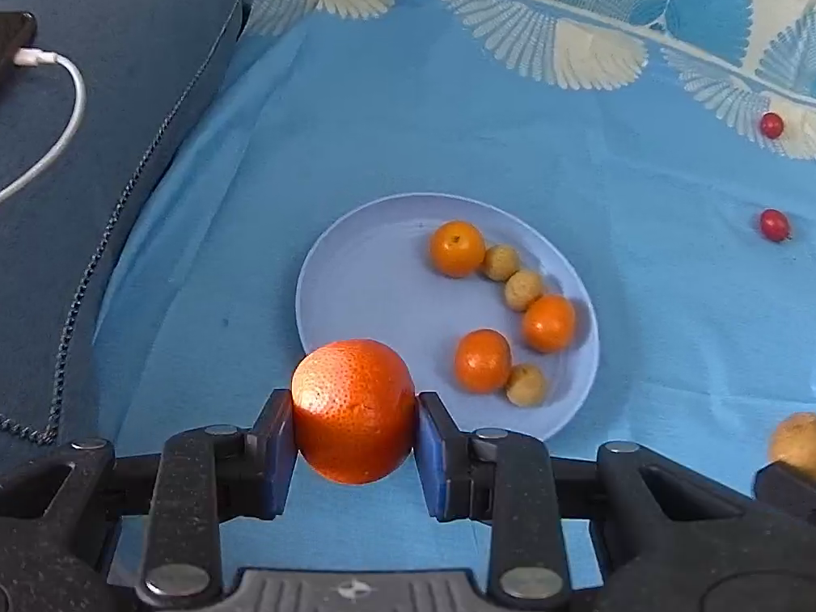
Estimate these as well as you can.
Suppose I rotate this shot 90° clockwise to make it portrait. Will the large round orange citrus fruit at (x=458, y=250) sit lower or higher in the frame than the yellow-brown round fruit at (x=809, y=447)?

higher

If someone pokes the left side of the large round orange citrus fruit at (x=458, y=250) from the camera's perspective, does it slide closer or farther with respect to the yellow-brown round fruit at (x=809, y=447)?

closer

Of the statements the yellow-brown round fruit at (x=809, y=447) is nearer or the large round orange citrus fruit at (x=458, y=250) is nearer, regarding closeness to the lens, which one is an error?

the large round orange citrus fruit is nearer

